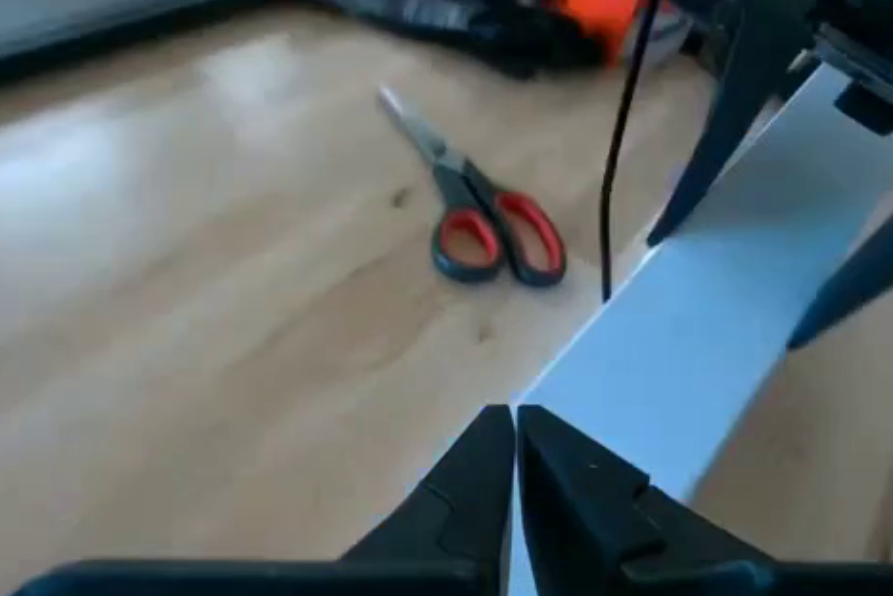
If the photo were rotated 180 degrees, would the scissors at column 489, row 209 be to the left or right of the white strip at column 654, row 378?
a) left b) right
Answer:
b) right
Which should a helper touch first if told to work through the objects from left to right in this photo, the scissors at column 489, row 209 or the white strip at column 654, row 378?
a) the white strip b) the scissors
Answer:
b) the scissors
